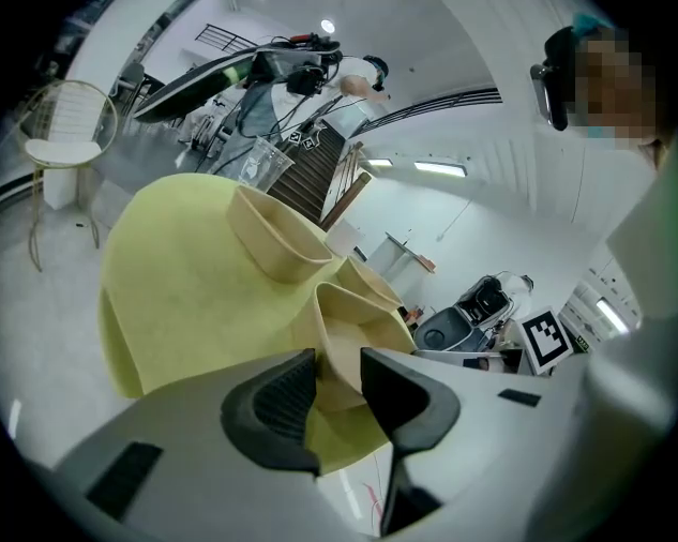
Please verify whether the lens is less than 4 metres from the surface at [443, 252].
=> yes
Looking at this photo, is the surface at [412, 295] or the surface at [307, 196] farther from where the picture was taken?
=> the surface at [307, 196]
Distance of the surface at [389, 344] from the lens?
=> 0.20 metres
Would you say the surface at [371, 193] or the surface at [255, 180] is farther from the camera?
=> the surface at [371, 193]
What's the depth to the surface at [375, 126]?
=> 3.42 metres
how far between the surface at [371, 193] and the surface at [255, 180]
=> 4.70 metres
